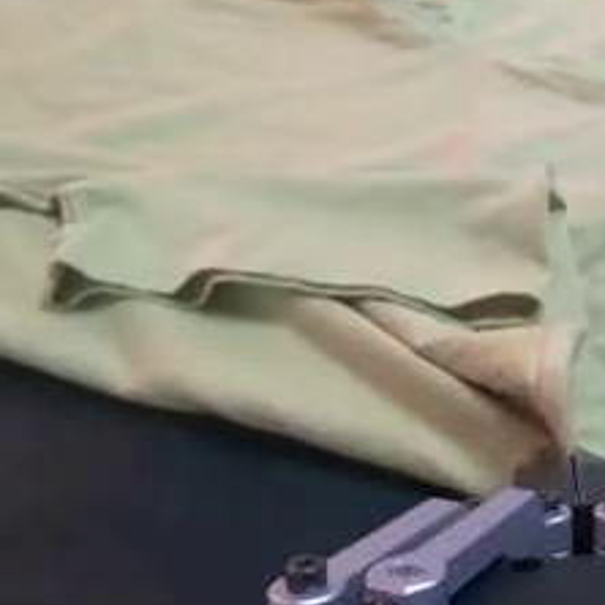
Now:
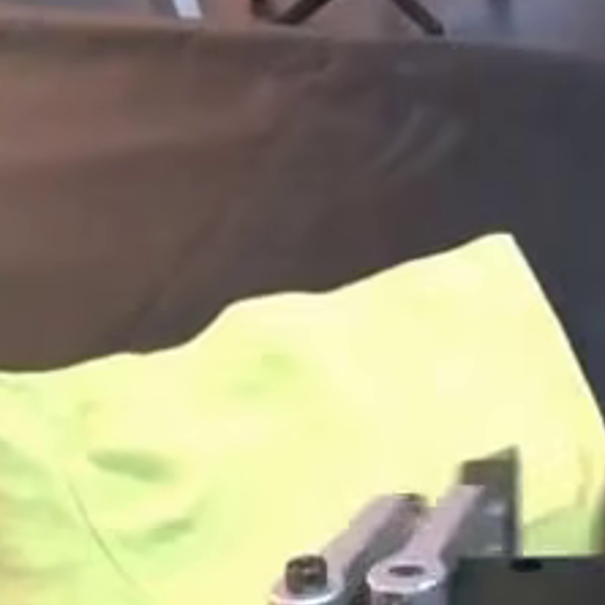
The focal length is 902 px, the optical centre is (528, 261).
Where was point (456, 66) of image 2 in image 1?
out of view
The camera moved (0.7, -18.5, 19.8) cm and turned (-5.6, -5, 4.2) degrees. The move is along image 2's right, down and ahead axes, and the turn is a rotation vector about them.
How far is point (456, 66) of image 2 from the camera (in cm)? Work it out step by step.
Match in image 1: out of view, so can't triangulate
Depth ≈ 38.4 cm
